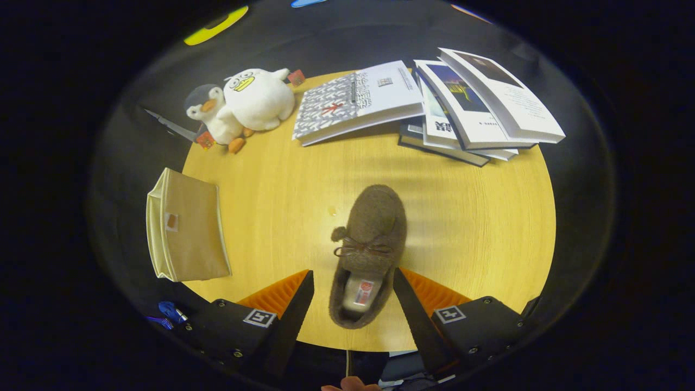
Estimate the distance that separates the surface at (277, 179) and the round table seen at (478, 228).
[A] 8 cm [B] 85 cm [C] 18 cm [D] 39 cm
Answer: D
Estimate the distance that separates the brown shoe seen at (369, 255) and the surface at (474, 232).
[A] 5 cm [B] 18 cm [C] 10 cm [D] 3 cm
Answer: B
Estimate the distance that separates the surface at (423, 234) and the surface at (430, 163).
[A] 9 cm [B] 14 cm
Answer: B
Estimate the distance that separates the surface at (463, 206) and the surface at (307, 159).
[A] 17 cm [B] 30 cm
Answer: B
